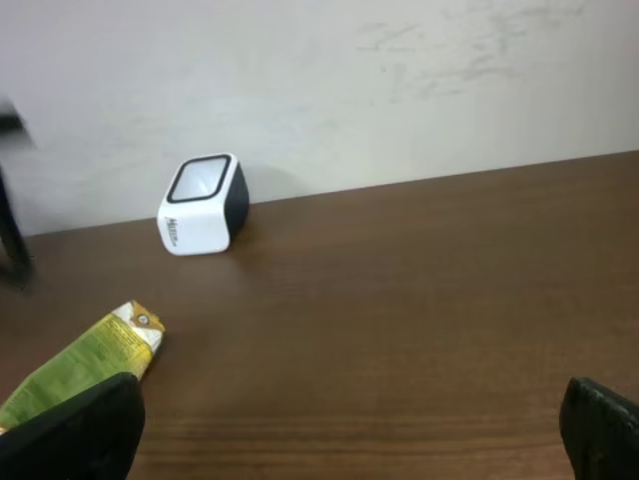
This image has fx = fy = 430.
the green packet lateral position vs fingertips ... Left 7.3 inches.
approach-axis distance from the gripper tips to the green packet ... 7.7 inches.
